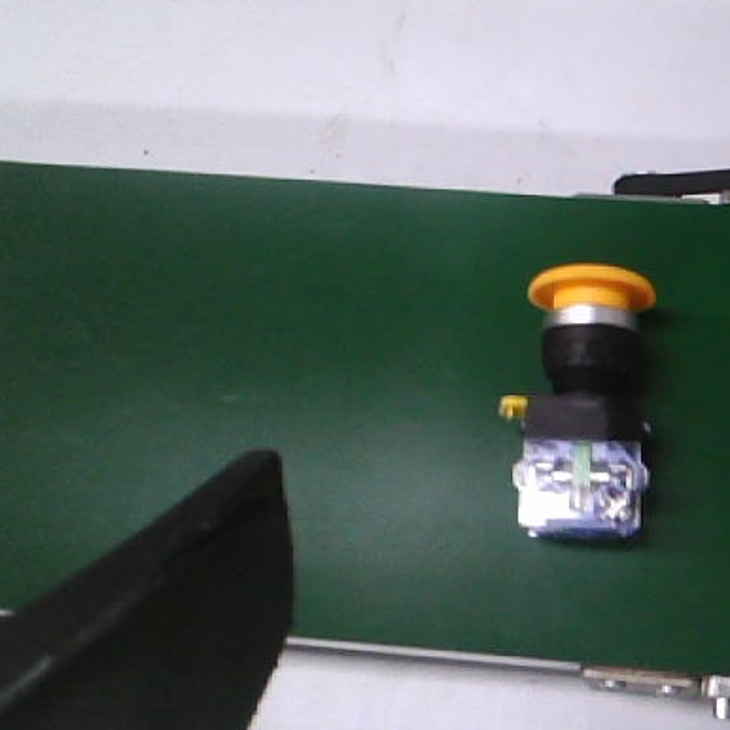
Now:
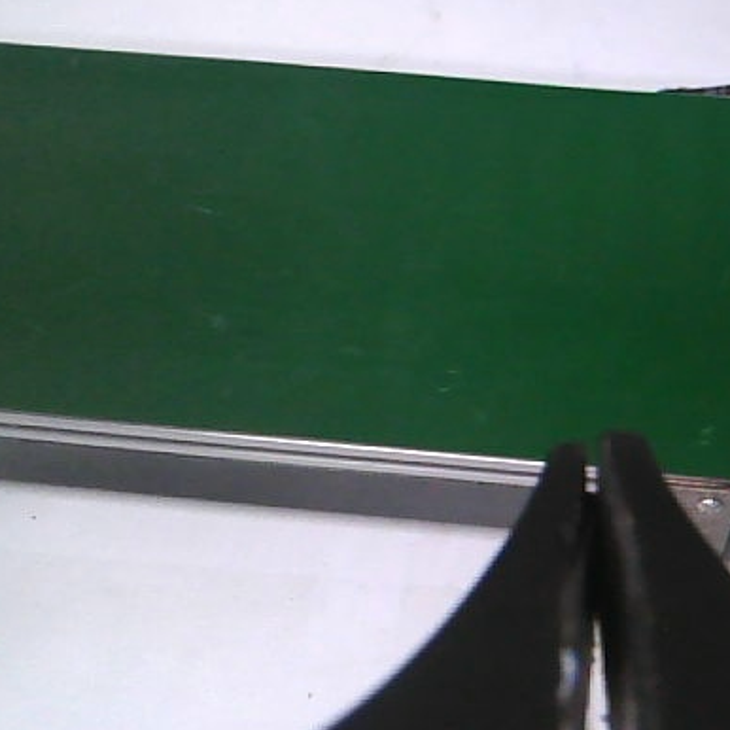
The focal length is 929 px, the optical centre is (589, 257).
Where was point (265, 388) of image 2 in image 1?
hidden
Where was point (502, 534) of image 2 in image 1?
[458, 680]
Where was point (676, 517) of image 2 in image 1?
on the gripper
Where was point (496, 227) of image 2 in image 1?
[438, 368]
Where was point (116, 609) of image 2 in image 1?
out of view
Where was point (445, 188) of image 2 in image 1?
[383, 319]
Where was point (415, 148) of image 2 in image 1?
[350, 270]
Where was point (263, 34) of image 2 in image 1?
[202, 92]
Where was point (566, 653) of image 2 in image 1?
on the gripper
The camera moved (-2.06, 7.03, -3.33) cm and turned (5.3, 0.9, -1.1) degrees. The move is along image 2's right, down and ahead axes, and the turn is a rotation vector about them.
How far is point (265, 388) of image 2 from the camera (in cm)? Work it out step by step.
Match in image 1: hidden, so can't triangulate
Estimated depth ≈ 28.7 cm
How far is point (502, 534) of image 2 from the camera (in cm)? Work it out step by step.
Match in image 1: (458, 680)
Lens distortion: small
With the camera's turn undone = (458, 680) rotated by (-5.3, -0.9, 1.1) degrees = (427, 787)
Disparity in y = 787 − 534 = 253 px
Pixels from centre = 787 − 257 = 530 px
Depth = (focal length × move down − pixels from centre × move ahead) / disparity = (929 × 7.03 − 530 × (-3.33)) / 253 = (6530.87 − (-1764.9)) / 253 = 8295.77 / 253 = 32.8 cm
